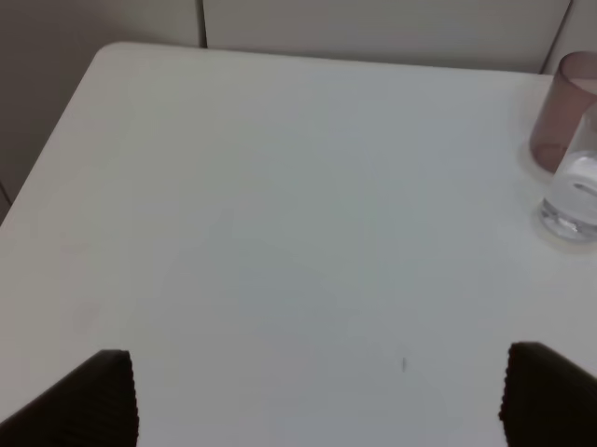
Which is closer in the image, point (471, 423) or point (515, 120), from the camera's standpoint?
point (471, 423)

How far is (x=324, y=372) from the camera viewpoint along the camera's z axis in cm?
39.8

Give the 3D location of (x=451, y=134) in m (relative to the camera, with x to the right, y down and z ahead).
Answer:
(0.159, -0.088, 0.587)

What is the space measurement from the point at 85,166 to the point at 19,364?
20.4cm

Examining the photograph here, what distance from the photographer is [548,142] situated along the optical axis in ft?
1.742

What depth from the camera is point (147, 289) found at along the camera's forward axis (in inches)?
17.34

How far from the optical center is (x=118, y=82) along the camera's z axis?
0.626 m

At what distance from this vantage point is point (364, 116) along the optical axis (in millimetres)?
602

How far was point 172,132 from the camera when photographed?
57.1 cm

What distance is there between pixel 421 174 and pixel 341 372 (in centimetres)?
22.6

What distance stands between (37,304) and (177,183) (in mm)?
158

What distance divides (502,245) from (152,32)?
18.35 inches

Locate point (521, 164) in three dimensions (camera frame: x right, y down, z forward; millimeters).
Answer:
(219, -54, 558)

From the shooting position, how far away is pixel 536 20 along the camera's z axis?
63.9 cm

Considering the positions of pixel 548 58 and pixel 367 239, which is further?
pixel 548 58

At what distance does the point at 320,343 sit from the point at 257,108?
0.288m

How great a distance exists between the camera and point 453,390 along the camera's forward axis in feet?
1.291

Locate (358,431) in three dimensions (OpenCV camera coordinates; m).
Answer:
(0.040, 0.138, 0.371)

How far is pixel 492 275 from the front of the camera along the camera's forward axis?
0.464 m

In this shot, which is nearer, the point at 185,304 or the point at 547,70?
the point at 185,304

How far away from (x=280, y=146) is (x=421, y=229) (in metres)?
0.164
